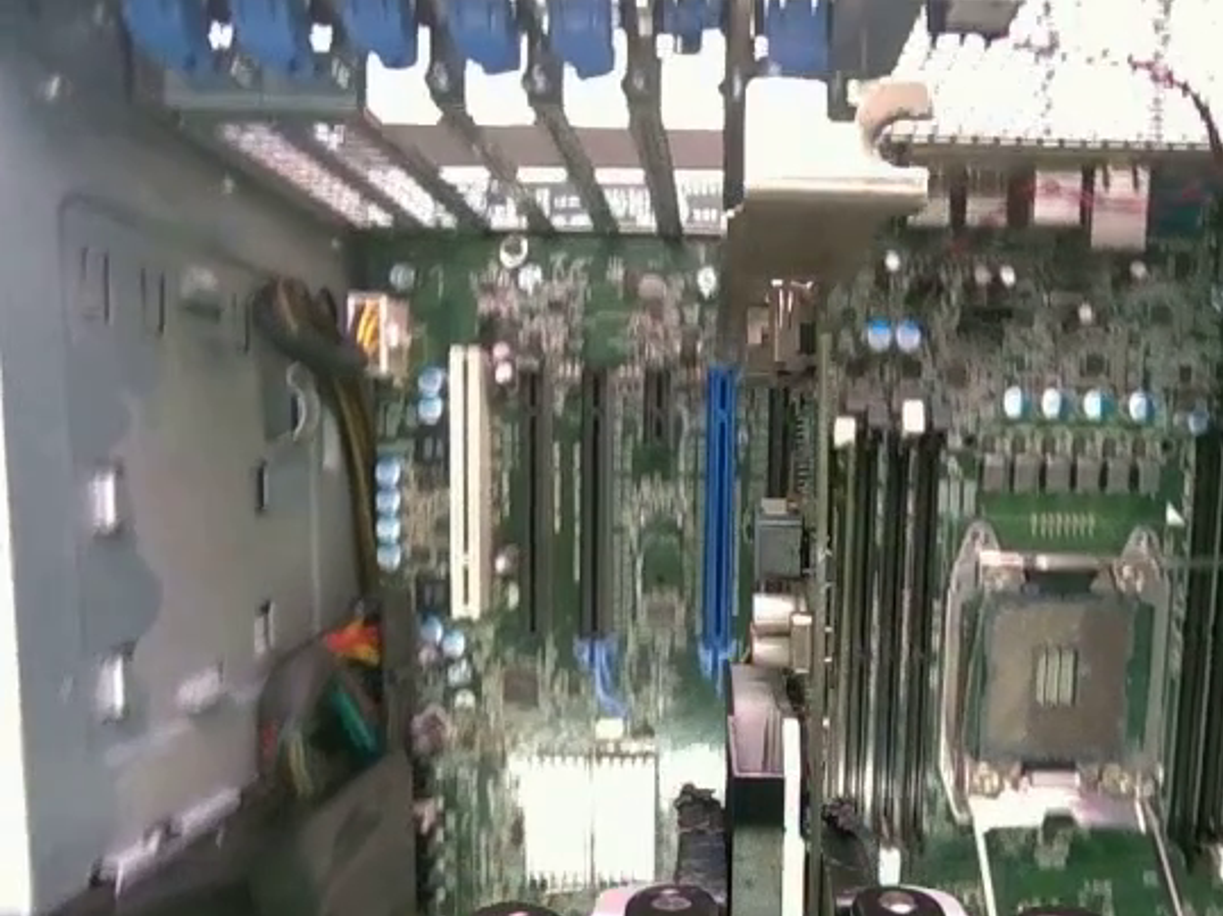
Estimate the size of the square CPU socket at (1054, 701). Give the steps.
Actual span ≈ 5.7 cm
Endpoints: (1050, 761), (1061, 598)
Span in pixels = √((1061 - 1050)² + (761 - 598)²) = 163 px
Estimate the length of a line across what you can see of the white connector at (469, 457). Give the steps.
Actual span ≈ 8.7 cm
Endpoints: (468, 346), (472, 619)
Span in pixels = √((472 - 468)² + (619 - 346)²) = 273 px
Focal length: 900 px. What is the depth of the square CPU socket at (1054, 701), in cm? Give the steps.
Distance from the camera = focal length · actual span / span in pixels = 900 · 5.7 / 163 = 31.5 cm
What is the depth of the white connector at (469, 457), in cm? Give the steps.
Distance from the camera = focal length · actual span / span in pixels = 900 · 8.7 / 273 = 28.7 cm
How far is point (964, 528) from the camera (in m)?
0.30
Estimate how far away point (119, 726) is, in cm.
18.6
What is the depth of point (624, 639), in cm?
30.4
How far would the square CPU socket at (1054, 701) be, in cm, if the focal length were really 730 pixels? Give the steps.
Distance from the camera = focal length · actual span / span in pixels = 730 · 5.7 / 163 = 25.5 cm
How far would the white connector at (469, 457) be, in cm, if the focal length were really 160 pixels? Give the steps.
Distance from the camera = focal length · actual span / span in pixels = 160 · 8.7 / 273 = 5.1 cm
